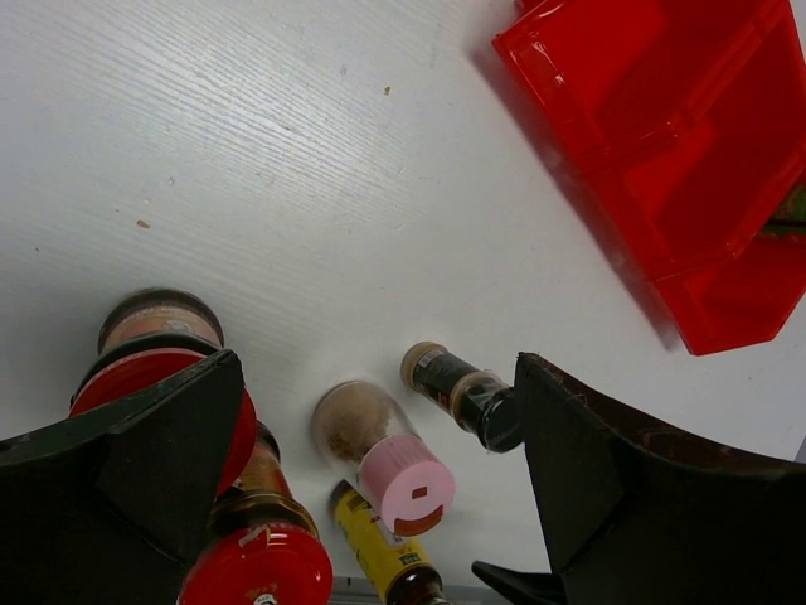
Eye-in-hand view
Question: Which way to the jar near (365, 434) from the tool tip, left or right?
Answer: left

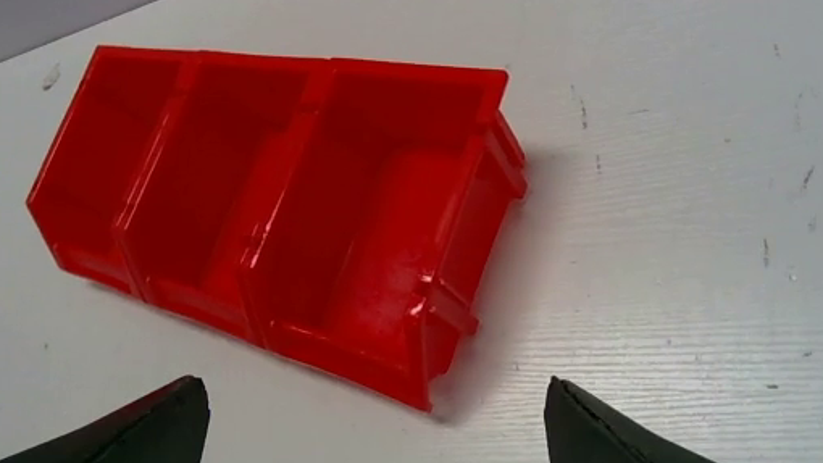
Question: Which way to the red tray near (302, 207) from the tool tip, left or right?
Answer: left

